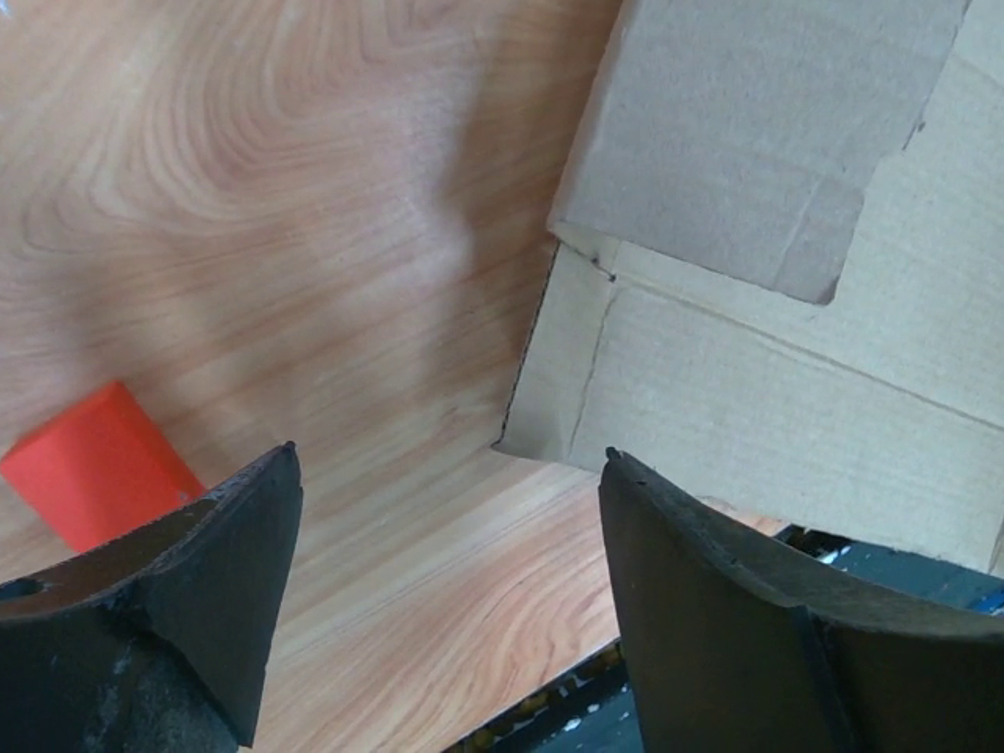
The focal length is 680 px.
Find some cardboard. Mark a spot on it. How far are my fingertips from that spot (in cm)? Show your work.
Where the fingertips would meet: at (449, 462), depth ≈ 14.9 cm
Cardboard: at (755, 102), depth ≈ 11.2 cm
Forward = object depth − fingertip depth = 11.2 − 14.9 = -3.7 cm
Right of the fingertips ≈ 5.1 cm
Down from the fingertips ≈ -6.4 cm
Straight-line distance = √(forward² + right² + down²) = √((-3.7)² + 5.1² + (-6.4)²) = 9.0 cm
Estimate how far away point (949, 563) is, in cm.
23.7
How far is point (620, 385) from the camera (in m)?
0.177
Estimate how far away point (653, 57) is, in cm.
11.2
